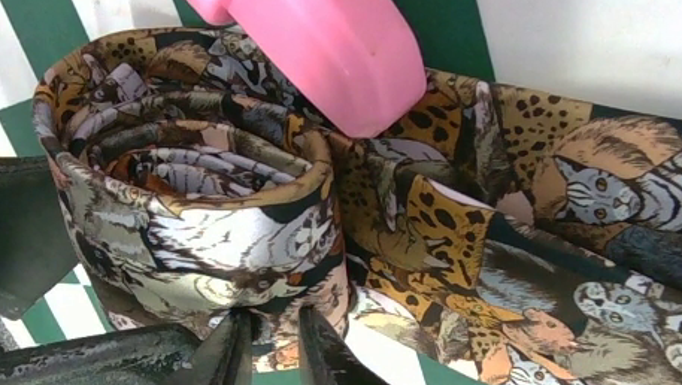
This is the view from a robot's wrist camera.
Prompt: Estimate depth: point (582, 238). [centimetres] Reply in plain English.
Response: Point (582, 238) lies at roughly 12.4 centimetres from the camera.

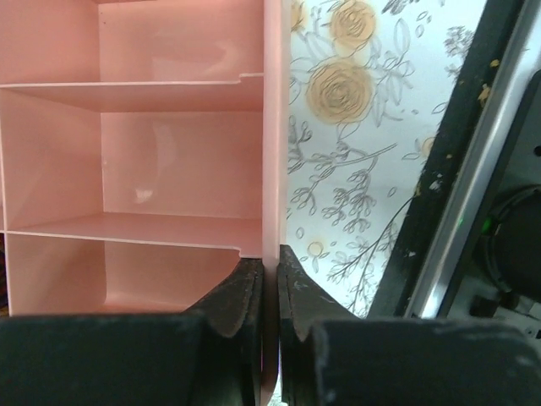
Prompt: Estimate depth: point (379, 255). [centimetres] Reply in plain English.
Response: Point (379, 255) lies at roughly 22.5 centimetres from the camera.

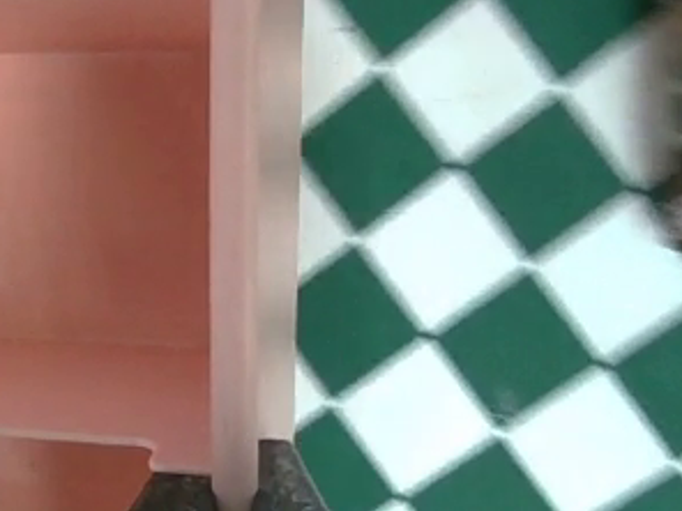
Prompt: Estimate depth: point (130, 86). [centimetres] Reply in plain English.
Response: Point (130, 86) lies at roughly 18.4 centimetres from the camera.

